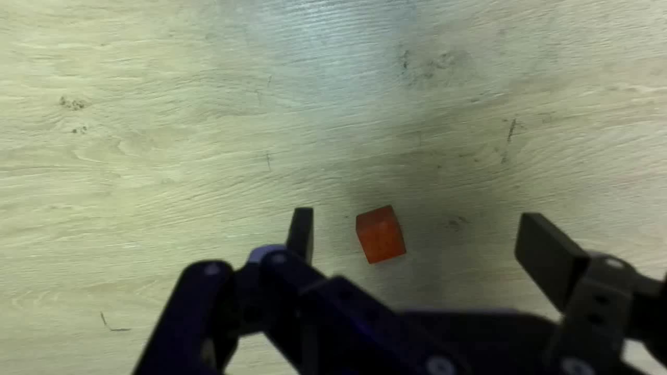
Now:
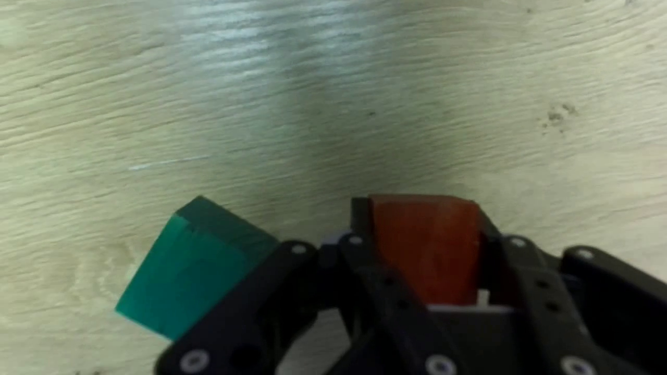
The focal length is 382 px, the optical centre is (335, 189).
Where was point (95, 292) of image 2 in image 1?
hidden
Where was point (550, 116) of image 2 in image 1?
[450, 223]
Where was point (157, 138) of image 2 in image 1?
[238, 225]
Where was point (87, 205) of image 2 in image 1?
[206, 252]
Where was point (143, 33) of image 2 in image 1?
[232, 177]
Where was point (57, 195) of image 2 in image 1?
[193, 247]
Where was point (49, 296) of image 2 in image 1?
hidden
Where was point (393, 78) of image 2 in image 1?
[358, 200]
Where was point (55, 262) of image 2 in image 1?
hidden
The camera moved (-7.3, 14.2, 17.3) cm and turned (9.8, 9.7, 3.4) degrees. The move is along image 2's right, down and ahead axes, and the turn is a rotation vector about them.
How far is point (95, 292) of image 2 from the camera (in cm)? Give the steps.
Same point in image 1: hidden, so can't triangulate
Estimated depth ≈ 21.1 cm
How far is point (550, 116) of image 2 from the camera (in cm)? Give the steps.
Same point in image 1: (450, 223)
Lens distortion: small
Corrected for the turn = (450, 223) rotated by (-9.8, -9.7, -3.4) degrees = (388, 283)
Shift in y = 283 - 116 = 167 px
Pixels from centre = 283 - 189 = 94 px
Depth = (focal length · move down - pixels from centre · move ahead) / shift = (382 · 14.2 - 94 · 17.3) / 167 = (5424.4 - 1626.2) / 167 = 3798.2 / 167 = 22.7 cm
